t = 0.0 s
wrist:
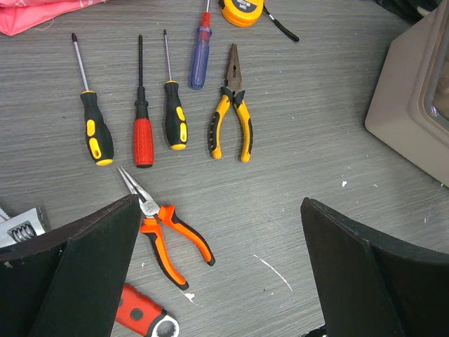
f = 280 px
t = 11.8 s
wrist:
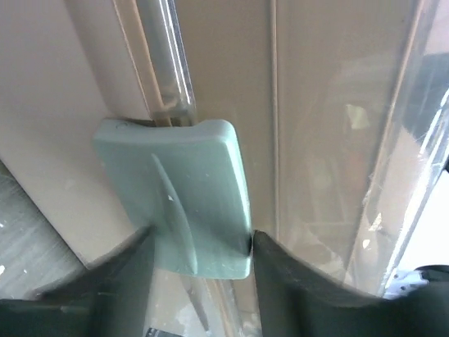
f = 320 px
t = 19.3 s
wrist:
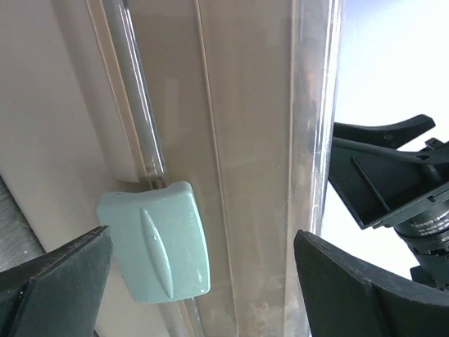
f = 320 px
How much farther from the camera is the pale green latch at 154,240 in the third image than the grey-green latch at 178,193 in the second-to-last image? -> 0.058 m
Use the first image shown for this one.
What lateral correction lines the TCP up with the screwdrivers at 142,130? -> left by 0.093 m
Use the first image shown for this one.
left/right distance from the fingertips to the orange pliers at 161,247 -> left by 0.070 m
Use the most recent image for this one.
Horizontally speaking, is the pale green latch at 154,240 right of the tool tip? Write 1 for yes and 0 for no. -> 0
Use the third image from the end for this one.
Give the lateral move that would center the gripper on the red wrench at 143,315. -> left by 0.087 m
